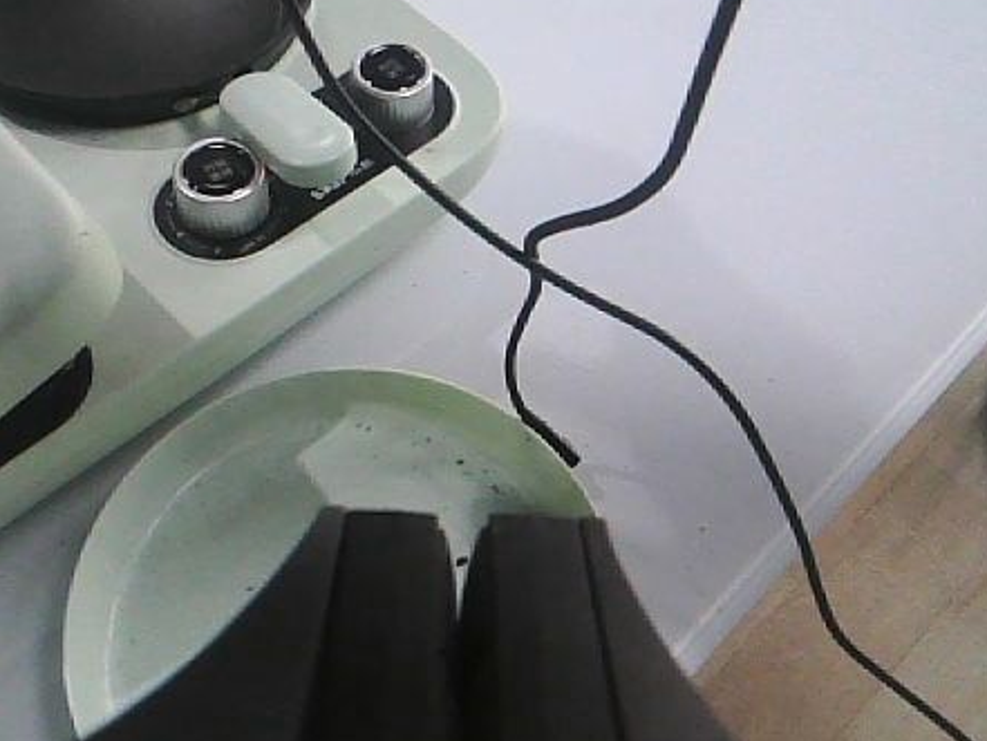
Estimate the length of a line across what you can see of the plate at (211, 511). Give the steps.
True size ≈ 16.7 cm
Edges: (69, 603), (506, 414)
Apparent size = sqrt((506 - 69)^2 + (603 - 414)^2) = 476 px
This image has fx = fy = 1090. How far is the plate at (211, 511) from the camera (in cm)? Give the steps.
Depth = focal length * true size / apparent size = 1090 * 16.7 / 476 = 38.2 cm
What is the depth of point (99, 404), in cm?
36.6
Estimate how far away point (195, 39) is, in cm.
47.5
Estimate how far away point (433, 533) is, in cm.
10.9
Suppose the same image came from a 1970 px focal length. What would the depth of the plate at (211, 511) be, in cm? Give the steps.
Depth = focal length * true size / apparent size = 1970 * 16.7 / 476 = 69.1 cm
